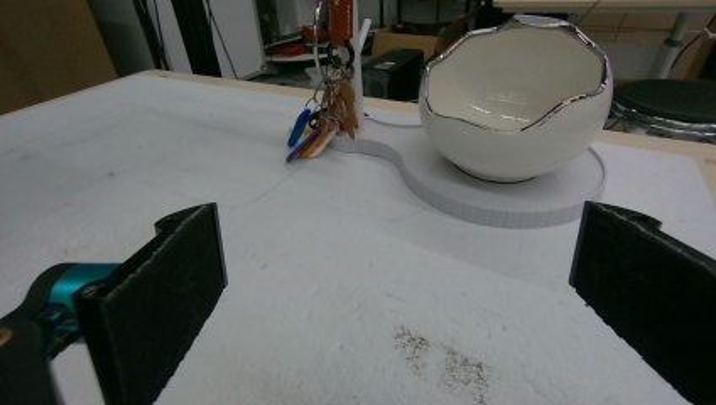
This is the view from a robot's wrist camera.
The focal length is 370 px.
### Which is closest to the camera between the surface at (531, 97) and the surface at (325, 328)?
The surface at (325, 328).

### Would you say the surface at (200, 135) lies more than 20cm from where the camera is? Reply YES or NO.
YES.

### Report the depth value at the surface at (107, 58). Give it in centimetres.
About 171.0cm.

### Quick one: depth of the surface at (78, 199), in centimetres?
About 32.1cm.

### So how far is the surface at (531, 97) from the surface at (200, 135), in centimetres?
About 34.6cm.

### Check which of the surface at (450, 154) and the surface at (559, 120) is farther from the camera.
The surface at (450, 154).

